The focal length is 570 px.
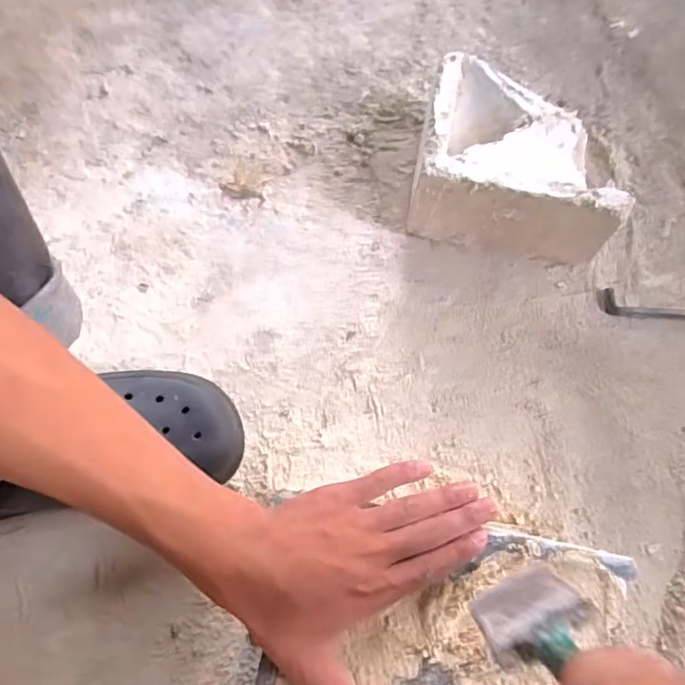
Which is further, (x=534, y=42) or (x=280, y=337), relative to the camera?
(x=534, y=42)

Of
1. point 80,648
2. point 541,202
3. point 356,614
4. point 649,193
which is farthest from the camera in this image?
point 649,193

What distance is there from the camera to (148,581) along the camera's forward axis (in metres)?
0.489

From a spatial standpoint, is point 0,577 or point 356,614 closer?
point 356,614

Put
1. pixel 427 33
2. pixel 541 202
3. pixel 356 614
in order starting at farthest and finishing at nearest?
pixel 427 33 → pixel 541 202 → pixel 356 614

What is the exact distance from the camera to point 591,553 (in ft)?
1.269

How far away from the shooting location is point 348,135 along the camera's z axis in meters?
0.665

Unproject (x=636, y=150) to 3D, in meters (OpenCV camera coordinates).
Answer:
(0.350, -0.229, 0.679)

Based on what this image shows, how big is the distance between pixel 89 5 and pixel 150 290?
426mm

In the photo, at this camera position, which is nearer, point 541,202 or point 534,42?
point 541,202

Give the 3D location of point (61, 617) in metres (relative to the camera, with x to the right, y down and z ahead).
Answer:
(-0.233, 0.228, 0.472)

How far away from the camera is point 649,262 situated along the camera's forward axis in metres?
0.616

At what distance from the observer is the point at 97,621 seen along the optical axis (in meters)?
0.475

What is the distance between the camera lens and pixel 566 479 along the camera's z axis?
1.754 ft

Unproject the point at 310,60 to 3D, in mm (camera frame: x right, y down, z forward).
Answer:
(-40, -353, 712)

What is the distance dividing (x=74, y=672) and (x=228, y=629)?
0.410ft

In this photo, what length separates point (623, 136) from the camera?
0.686 meters

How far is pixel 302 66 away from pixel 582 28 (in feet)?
1.206

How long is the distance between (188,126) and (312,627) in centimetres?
55.7

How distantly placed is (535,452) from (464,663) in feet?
0.758

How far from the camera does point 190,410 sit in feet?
1.550

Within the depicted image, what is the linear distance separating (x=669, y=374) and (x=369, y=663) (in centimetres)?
41.2

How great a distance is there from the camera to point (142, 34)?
2.300 ft
